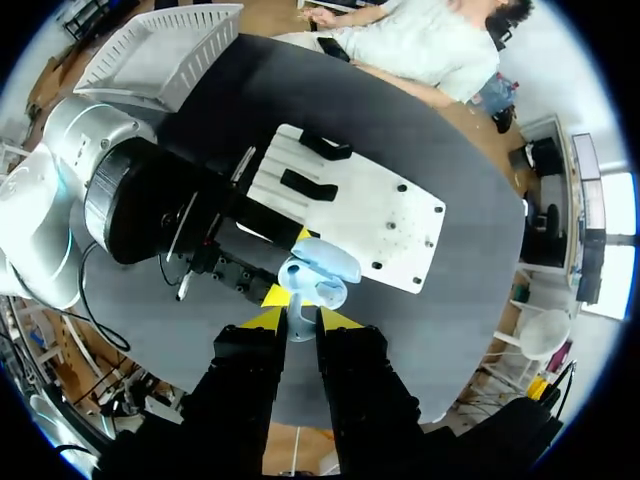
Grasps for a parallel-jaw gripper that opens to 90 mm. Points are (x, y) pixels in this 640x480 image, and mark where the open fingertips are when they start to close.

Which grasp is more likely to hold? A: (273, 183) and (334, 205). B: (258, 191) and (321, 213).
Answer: A

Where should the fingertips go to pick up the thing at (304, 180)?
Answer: [[273, 179], [338, 199]]

